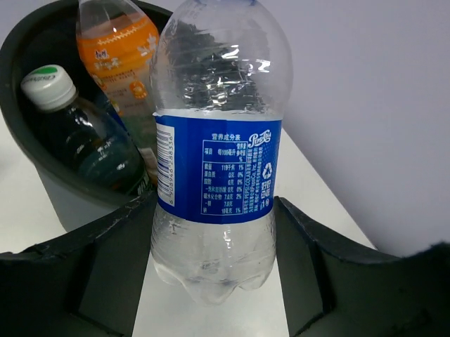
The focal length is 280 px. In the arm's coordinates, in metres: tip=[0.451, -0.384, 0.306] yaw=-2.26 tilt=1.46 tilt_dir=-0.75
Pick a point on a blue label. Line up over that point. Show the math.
Blue label: pixel (216, 147)
Where the gripper would land: (213, 201)
Error right in the picture ~ -0.017 m
Error up in the picture ~ 0.004 m
Picture right, in the arm's axes = (cos(yaw), sin(yaw)) = (cos(-2.26), sin(-2.26)) = (-0.636, -0.772)
Picture up, in the arm's axes = (-sin(yaw), cos(yaw)) = (0.772, -0.636)
Move = error right * picture right + error up * picture up = -0.017 * (-0.636, -0.772) + 0.004 * (0.772, -0.636) = (0.014, 0.011) m
Goal = tip + move = (0.451, -0.384) + (0.014, 0.011) = (0.465, -0.373) m
Distance to move = sqrt(0.014**2 + 0.011**2) = 0.018 m
Lined up before the move (within 0.02 m)? 0.018 < 0.02, so yes
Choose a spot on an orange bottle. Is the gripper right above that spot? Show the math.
Orange bottle: pixel (121, 49)
Where the gripper would land: (213, 201)
Error right in the picture ~ -0.068 m
Error up in the picture ~ 0.114 m
Picture right, in the arm's axes = (cos(yaw), sin(yaw)) = (cos(-2.26), sin(-2.26)) = (-0.636, -0.772)
Picture up, in the arm's axes = (-sin(yaw), cos(yaw)) = (0.772, -0.636)
Move = error right * picture right + error up * picture up = -0.068 * (-0.636, -0.772) + 0.114 * (0.772, -0.636) = (0.131, -0.020) m
Goal = tip + move = (0.451, -0.384) + (0.131, -0.020) = (0.582, -0.404) m
Distance to move = sqrt(0.131**2 + (-0.020)**2) = 0.133 m
Lined up (within 0.02 m)? 0.133 >= 0.02, so no
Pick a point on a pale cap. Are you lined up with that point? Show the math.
Pale cap: pixel (50, 88)
Where the gripper would land: (213, 201)
Error right in the picture ~ -0.104 m
Error up in the picture ~ 0.083 m
Picture right, in the arm's axes = (cos(yaw), sin(yaw)) = (cos(-2.26), sin(-2.26)) = (-0.636, -0.772)
Picture up, in the arm's axes = (-sin(yaw), cos(yaw)) = (0.772, -0.636)
Move = error right * picture right + error up * picture up = -0.104 * (-0.636, -0.772) + 0.083 * (0.772, -0.636) = (0.130, 0.027) m
Goal = tip + move = (0.451, -0.384) + (0.130, 0.027) = (0.581, -0.357) m
Distance to move = sqrt(0.130**2 + 0.027**2) = 0.133 m
Lined up (within 0.02 m)? 0.133 >= 0.02, so no
